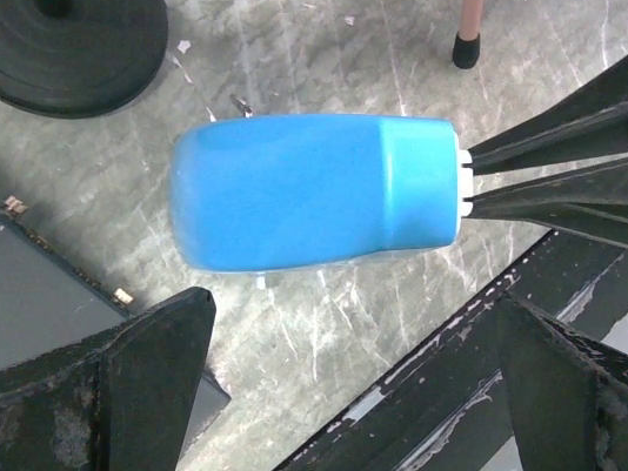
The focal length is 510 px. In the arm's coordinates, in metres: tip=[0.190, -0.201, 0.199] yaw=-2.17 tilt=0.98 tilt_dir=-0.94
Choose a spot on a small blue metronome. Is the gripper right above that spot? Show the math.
Small blue metronome: pixel (311, 195)
Where the gripper would land: (229, 268)
Gap right in the picture ~ -0.006 m (measured parallel to the ground, though from here the point appears right of the landing spot)
Gap up in the picture ~ 0.031 m
Picture right, in the arm's axes = (cos(yaw), sin(yaw)) = (cos(-2.17), sin(-2.17)) = (-0.564, -0.826)
Picture up, in the arm's axes = (-sin(yaw), cos(yaw)) = (0.826, -0.564)
Move = gap right * picture right + gap up * picture up = -0.006 * (-0.564, -0.826) + 0.031 * (0.826, -0.564) = (0.029, -0.013) m
New position = tip + move = (0.190, -0.201) + (0.029, -0.013) = (0.219, -0.214) m
Length of the move = sqrt(0.029**2 + (-0.013)**2) = 0.032 m
Lined up (within 0.02 m)? 0.032 >= 0.02, so no
